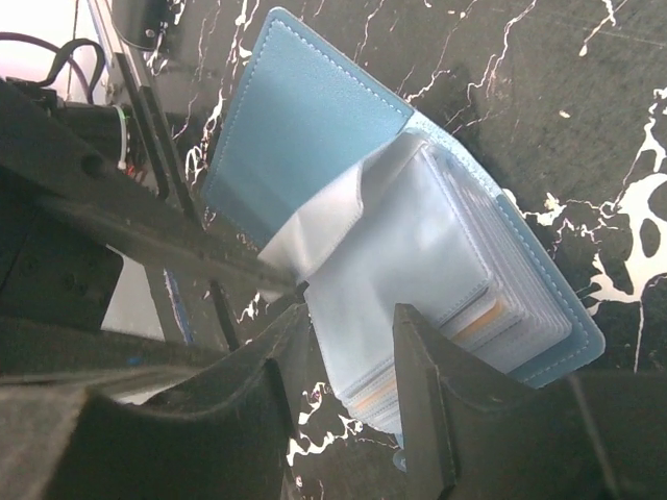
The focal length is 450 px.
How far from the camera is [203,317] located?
373mm

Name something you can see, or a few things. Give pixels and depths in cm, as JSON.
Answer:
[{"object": "credit cards", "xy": [482, 319], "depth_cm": 13.0}]

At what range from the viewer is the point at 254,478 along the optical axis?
76 millimetres

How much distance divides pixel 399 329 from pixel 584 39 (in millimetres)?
98

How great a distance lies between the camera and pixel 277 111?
0.179 metres

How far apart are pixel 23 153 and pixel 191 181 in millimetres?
241

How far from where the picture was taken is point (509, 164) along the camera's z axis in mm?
147

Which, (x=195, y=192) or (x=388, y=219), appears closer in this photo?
(x=388, y=219)

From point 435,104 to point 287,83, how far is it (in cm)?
5.6

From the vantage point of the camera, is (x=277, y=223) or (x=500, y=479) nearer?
(x=500, y=479)

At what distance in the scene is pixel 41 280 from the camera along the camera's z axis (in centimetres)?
14.6

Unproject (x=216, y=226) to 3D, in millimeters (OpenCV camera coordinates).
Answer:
(-85, -17, 336)

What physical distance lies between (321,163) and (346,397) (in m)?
0.092

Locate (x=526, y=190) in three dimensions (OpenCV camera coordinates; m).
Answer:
(0.062, -0.019, 0.142)

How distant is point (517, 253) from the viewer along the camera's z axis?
5.42 inches

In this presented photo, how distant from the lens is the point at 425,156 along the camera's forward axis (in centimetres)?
14.8

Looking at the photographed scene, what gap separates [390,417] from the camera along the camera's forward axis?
16.7 centimetres

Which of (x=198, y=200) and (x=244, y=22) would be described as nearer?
(x=244, y=22)
